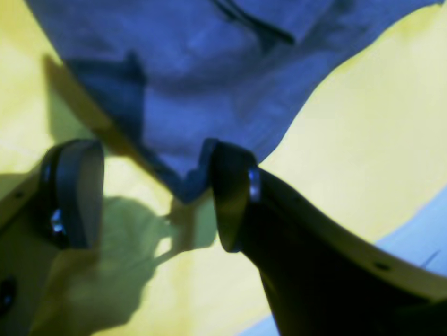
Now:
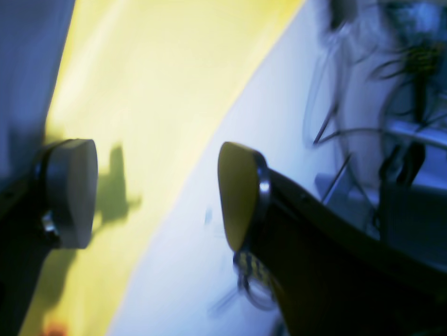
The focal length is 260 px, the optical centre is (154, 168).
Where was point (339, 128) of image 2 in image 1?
out of view
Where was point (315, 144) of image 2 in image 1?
out of view
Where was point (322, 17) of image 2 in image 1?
out of view
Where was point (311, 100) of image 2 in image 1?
out of view
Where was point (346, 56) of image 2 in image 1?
out of view
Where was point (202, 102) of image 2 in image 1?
[444, 158]
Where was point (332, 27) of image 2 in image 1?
out of view
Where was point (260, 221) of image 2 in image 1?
on the gripper
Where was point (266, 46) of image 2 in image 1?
out of view
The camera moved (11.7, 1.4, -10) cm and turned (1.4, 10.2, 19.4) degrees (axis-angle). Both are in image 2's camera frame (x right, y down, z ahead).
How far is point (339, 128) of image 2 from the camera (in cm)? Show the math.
In image 1: out of view, so can't triangulate
Depth ≈ 62.8 cm
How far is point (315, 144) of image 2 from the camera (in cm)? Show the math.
In image 1: out of view, so can't triangulate
Depth ≈ 58.2 cm
